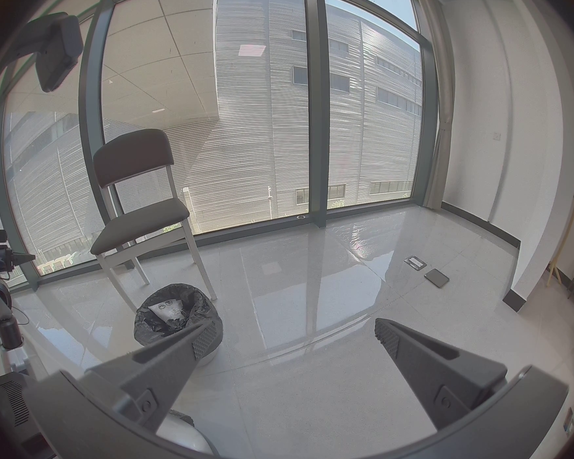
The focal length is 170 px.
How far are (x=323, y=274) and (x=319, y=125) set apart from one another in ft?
3.15

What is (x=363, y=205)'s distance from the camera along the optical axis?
1589 millimetres

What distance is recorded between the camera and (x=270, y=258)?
1017mm

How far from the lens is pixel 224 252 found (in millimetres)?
1093

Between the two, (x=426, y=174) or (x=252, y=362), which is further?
(x=426, y=174)

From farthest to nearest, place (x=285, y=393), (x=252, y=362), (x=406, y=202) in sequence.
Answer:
(x=406, y=202) → (x=252, y=362) → (x=285, y=393)

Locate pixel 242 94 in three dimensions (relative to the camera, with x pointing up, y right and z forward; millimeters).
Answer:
(866, -292, 913)

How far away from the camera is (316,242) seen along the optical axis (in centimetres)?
114.9

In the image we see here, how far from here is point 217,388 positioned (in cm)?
39.7

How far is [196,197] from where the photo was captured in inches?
42.81

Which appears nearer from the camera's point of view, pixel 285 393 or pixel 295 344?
pixel 285 393

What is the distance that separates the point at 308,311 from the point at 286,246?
20.44 inches

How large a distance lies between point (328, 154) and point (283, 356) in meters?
1.18

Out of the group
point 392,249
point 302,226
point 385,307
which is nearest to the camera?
point 385,307

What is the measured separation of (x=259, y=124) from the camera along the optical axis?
1036 millimetres

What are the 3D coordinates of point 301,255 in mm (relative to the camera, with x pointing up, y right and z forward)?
(-158, 88, 1028)

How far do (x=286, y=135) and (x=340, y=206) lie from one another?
787 mm

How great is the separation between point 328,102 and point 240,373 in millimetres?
1482

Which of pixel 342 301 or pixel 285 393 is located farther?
pixel 342 301

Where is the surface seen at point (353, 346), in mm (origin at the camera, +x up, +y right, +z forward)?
(-427, 244, 512)

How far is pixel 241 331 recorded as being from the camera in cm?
59.9

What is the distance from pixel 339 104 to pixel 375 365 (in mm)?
1614

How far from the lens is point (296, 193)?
52.99 inches
